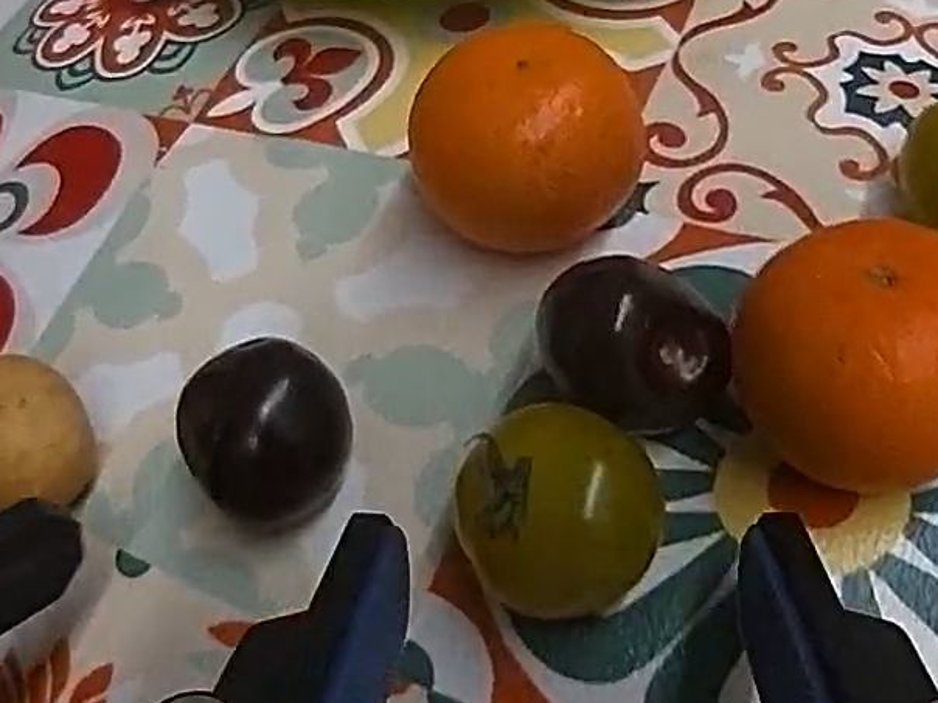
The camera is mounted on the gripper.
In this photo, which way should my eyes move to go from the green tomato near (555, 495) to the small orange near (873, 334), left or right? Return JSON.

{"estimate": "right"}

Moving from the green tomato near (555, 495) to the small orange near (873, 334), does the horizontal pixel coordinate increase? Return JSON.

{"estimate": "yes"}

